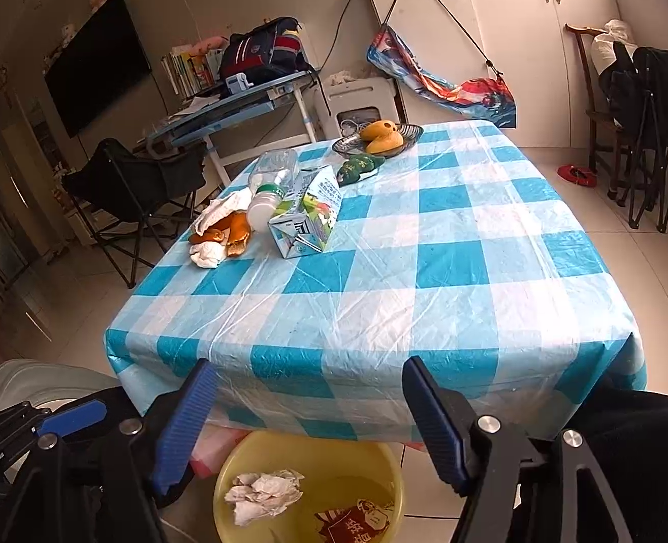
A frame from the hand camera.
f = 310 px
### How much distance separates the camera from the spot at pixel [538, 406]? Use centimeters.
18.1 cm

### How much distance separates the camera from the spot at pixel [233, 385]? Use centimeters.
24.1 cm

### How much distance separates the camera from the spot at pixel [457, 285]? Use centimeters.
20.6 cm

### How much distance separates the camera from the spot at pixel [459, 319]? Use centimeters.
18.2 cm

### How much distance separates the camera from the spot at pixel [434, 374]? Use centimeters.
17.2 cm

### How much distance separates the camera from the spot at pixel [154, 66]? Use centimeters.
137.6 cm

